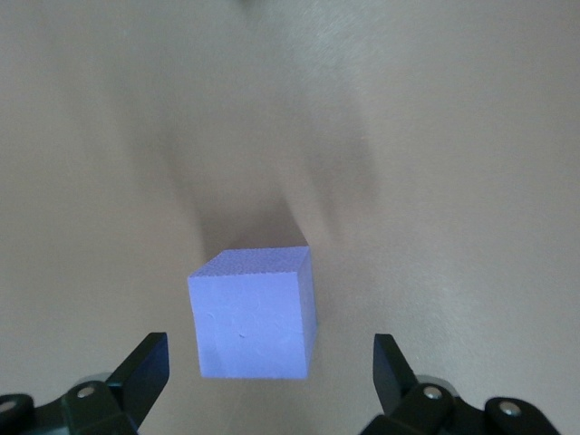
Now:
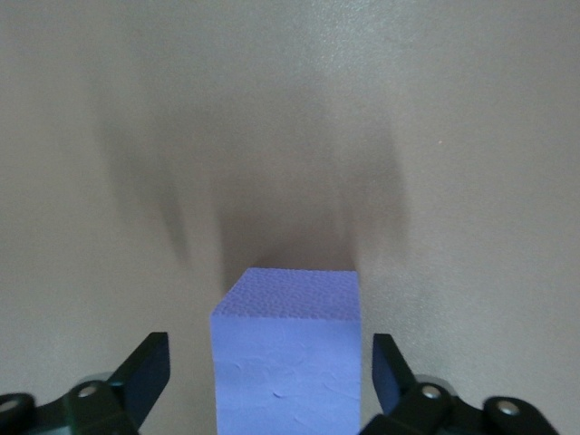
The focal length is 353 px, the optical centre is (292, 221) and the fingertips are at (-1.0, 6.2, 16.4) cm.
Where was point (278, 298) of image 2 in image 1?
[241, 265]
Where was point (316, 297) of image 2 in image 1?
[270, 262]
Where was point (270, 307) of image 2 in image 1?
[233, 270]
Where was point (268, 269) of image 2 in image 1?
[239, 249]
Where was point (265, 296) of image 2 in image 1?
[231, 265]
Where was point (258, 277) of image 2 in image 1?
[230, 255]
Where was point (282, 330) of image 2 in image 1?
[241, 284]
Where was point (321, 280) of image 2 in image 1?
[278, 253]
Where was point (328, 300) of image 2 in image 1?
[278, 263]
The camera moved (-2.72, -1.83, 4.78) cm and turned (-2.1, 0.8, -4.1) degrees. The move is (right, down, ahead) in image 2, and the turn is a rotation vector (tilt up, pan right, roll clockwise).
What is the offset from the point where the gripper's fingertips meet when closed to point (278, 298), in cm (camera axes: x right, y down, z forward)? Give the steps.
Match in image 1: (241, 265)
Lens distortion: small
With the camera's turn undone = (241, 265) rotated by (2.1, -0.8, 4.1) degrees = (234, 248)
Parallax in y = 248 - 298 = -50 px
Pixels from centre = 248 - 221 = 27 px
Depth = (focal length * move down - pixels from centre * move ahead) / parallax = (353 * (-1.83) - 27 * 4.78) / (-50) = (-645.99 - 129.06) / (-50) = -775.05 / (-50) = 15.5 cm
Right of the camera = (x - centre x) * depth / focal length = (278 - 292) * 15.5 / 353 = -0.6 cm
Down from the camera = (y - centre y) * depth / focal length = (298 - 221) * 15.5 / 353 = 3.4 cm
From the fingertips = (right, down, depth) - fingertips = (-0.6, 3.4, 15.5) - (-1.0, 6.2, 16.4) = (0.4, -2.8, -0.9) cm
Between the fingers? no
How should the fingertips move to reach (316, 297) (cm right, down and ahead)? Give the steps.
Match in image 1: (270, 262)
Lens distortion: small
With the camera's turn undone = (270, 262) rotated by (2.1, -0.8, 4.1) degrees = (263, 247)
Parallax in x = 263 - 316 = -53 px
Pixels from centre = 263 - 292 = -29 px
Depth = (focal length * move right - pixels from centre * move ahead) / parallax = (353 * (-2.72) - (-29) * 4.78) / (-53) = (-960.16 - (-138.62)) / (-53) = -821.54 / (-53) = 15.5 cm
Right of the camera = (x - centre x) * depth / focal length = (316 - 292) * 15.5 / 353 = 1.1 cm
Down from the camera = (y - centre y) * depth / focal length = (297 - 221) * 15.5 / 353 = 3.3 cm
From the fingertips = (right, down, depth) - fingertips = (1.1, 3.3, 15.5) - (-1.0, 6.2, 16.4) = (2.1, -2.9, -0.9) cm
Between the fingers? no
